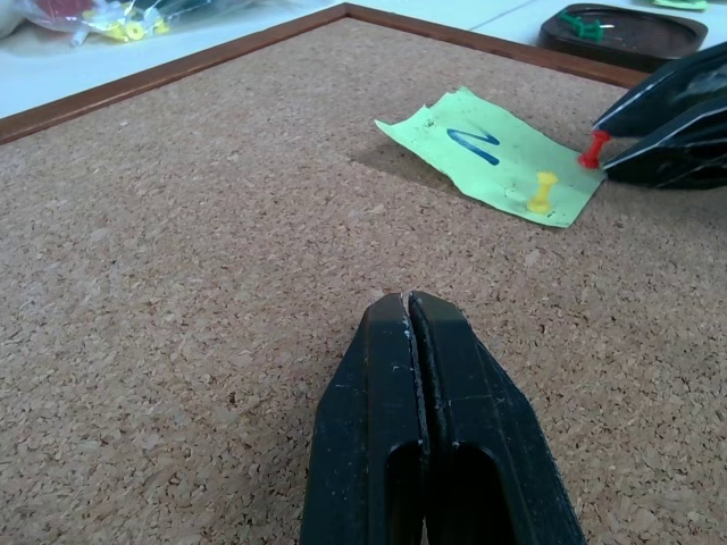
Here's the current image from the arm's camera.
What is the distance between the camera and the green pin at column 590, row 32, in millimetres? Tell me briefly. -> Estimated at 271 mm.
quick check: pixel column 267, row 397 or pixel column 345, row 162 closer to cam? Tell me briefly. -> pixel column 267, row 397
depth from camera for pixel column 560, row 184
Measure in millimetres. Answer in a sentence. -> Pixel column 560, row 184 sits about 155 mm away.
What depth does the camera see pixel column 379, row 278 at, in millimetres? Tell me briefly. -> Maybe 123 mm.
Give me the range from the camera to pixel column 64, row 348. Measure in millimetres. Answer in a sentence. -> It's about 107 mm away.
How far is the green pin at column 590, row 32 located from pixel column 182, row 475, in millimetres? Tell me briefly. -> roughly 315 mm
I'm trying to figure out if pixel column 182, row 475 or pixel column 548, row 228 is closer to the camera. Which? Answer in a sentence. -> Pixel column 182, row 475 is closer.
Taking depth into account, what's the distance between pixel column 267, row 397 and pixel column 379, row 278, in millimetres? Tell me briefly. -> Somewhere around 44 mm.
